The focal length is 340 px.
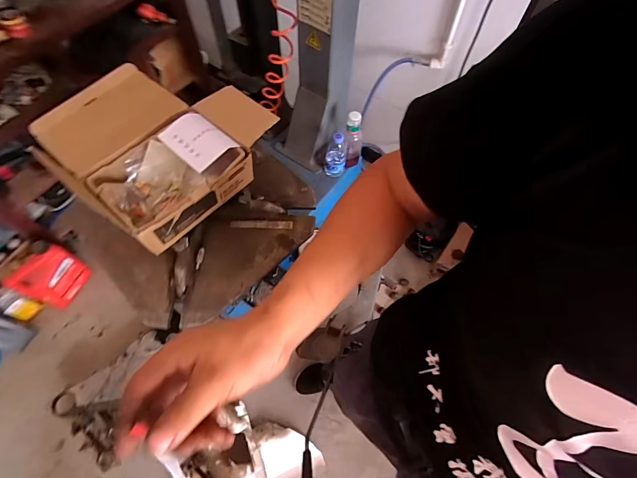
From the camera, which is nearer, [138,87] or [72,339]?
[138,87]

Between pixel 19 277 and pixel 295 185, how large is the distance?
117.8cm

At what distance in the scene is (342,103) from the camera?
3.544ft

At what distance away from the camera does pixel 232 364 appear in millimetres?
258

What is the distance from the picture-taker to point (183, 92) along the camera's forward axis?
5.292 ft

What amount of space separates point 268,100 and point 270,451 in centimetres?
125.5

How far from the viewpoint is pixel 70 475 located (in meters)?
1.194

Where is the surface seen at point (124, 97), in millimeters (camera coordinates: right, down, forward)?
(-456, -333, 798)

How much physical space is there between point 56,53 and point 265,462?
61.62 inches

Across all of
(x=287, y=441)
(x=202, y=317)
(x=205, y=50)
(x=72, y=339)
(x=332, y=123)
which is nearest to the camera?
(x=202, y=317)

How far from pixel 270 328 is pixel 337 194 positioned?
0.944m

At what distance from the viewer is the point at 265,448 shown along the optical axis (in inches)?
47.40

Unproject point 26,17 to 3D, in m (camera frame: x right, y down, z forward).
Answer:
(-0.882, -0.668, 1.026)

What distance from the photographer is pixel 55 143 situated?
764mm

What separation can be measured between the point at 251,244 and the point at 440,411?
1.939ft

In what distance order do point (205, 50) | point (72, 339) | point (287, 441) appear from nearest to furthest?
point (287, 441), point (72, 339), point (205, 50)

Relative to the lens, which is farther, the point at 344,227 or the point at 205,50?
the point at 205,50

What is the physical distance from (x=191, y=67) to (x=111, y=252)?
114.2 centimetres

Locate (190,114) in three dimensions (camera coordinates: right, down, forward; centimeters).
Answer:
(-29.0, -28.3, 76.9)

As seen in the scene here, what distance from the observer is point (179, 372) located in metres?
0.266

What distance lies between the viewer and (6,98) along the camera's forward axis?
1130 mm

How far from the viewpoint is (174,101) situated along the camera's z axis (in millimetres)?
818

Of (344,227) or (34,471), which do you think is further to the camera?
(34,471)
